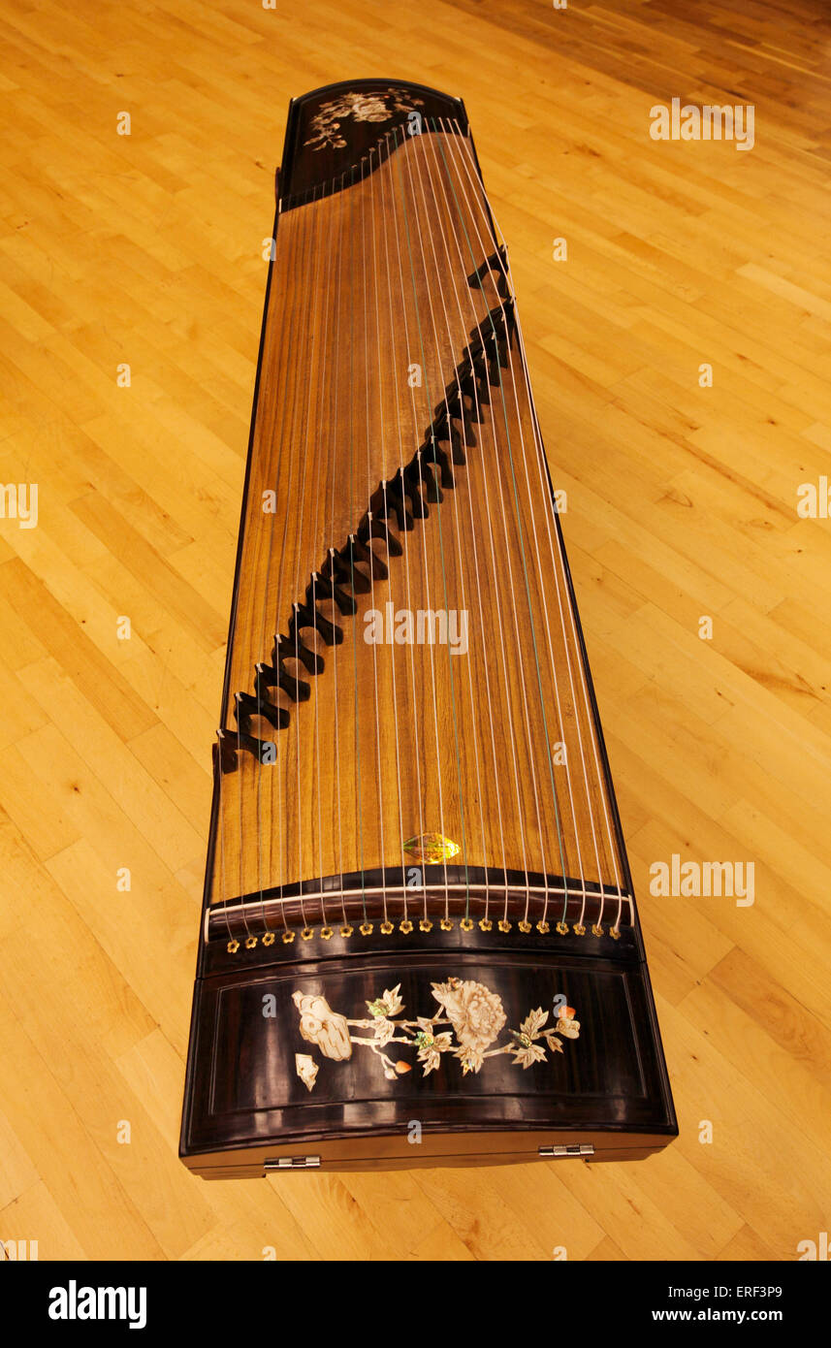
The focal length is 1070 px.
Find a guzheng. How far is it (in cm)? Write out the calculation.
Pixel: (407, 711)
Endpoints: (374, 80), (431, 1164)
Size in pixels = √((431 − 374)² + (1164 − 80)²) = 1085 px
Physical size ≈ 115.0 cm
Distance = focal length × physical size ÷ size in pixels = 1070 × 115.0 ÷ 1085 = 113.4 cm
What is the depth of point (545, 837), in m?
1.09
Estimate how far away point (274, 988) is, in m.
1.00
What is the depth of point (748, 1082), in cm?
140.7
